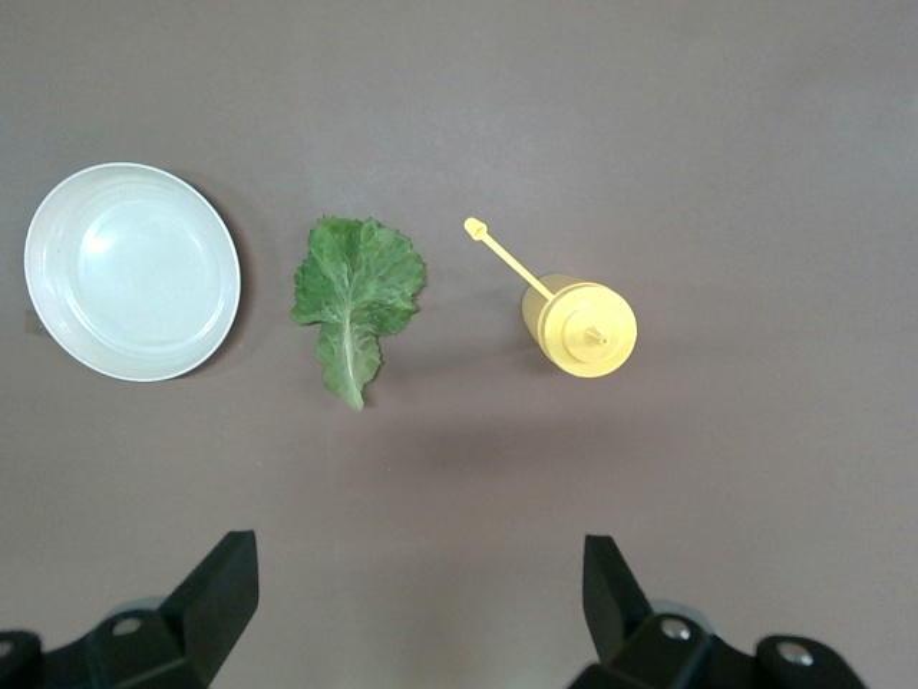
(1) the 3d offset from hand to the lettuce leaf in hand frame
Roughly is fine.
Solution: 77 mm to the left / 83 mm up / 358 mm forward.
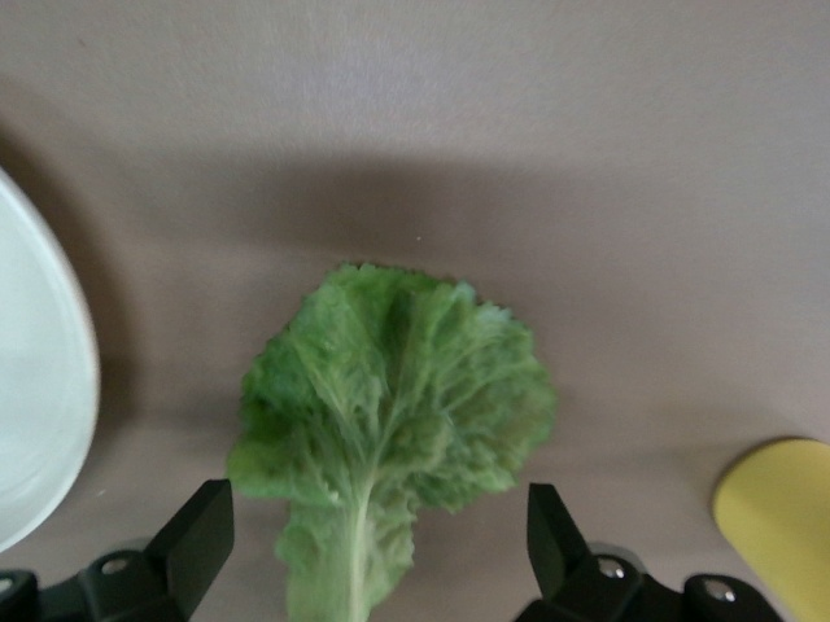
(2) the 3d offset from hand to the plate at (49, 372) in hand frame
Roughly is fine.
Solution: 127 mm to the left / 35 mm up / 27 mm forward.
